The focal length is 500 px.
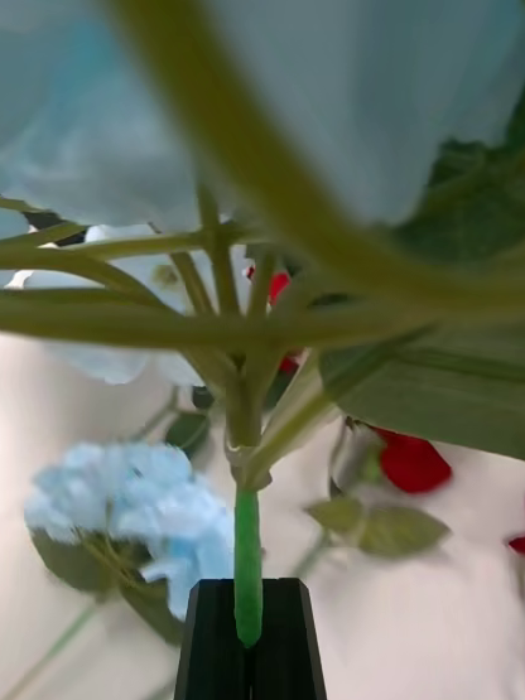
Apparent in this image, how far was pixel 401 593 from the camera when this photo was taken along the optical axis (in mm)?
298

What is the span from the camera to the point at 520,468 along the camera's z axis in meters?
0.313

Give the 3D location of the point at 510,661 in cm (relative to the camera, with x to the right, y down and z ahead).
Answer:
(13.0, 16.4, 26.4)

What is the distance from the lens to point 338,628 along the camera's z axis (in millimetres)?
299

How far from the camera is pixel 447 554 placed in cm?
30.1

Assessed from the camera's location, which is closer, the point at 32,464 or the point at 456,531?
the point at 456,531

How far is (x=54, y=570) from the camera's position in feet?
1.241

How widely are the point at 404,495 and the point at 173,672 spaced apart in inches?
7.43

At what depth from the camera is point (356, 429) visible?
14.37 inches

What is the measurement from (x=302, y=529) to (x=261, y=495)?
0.130 ft

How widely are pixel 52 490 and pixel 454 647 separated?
0.892 ft

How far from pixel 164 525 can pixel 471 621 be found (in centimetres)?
18.1

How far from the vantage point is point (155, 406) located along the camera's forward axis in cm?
44.4

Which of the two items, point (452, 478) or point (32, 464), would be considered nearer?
point (452, 478)

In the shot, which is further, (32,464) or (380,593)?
(32,464)

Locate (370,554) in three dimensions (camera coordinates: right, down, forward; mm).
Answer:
(68, 129, 315)

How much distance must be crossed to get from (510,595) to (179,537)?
0.190 metres

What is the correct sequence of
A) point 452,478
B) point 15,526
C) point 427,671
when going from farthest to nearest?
1. point 15,526
2. point 452,478
3. point 427,671

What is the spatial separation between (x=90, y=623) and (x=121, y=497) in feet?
0.388

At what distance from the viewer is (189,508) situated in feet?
0.963

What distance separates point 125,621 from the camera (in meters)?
0.346

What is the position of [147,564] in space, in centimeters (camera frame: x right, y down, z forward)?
(-7.1, 13.2, 30.2)

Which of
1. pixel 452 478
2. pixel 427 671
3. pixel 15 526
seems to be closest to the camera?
pixel 427 671
